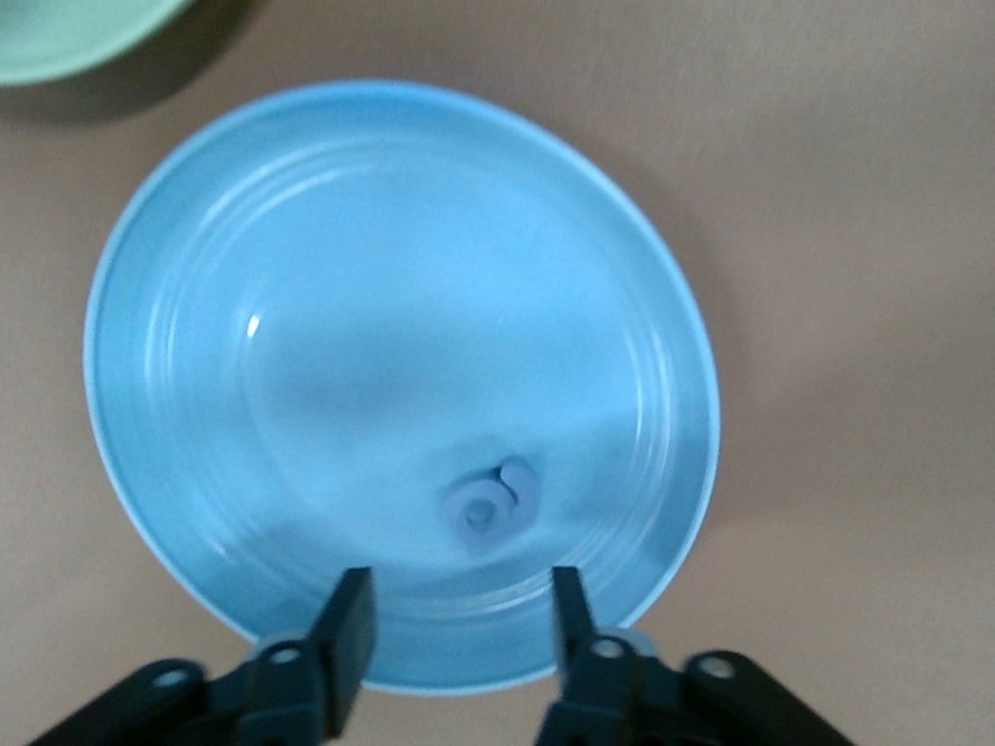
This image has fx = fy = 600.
Relative to where the hand is now, is the blue plate located at (395, 342) left or right?
left

How far should I advance the hand so its fingertips are level with the blue plate located at (395, 342) (mm)? Roughly is fine. Say it as you would aloud.
forty millimetres

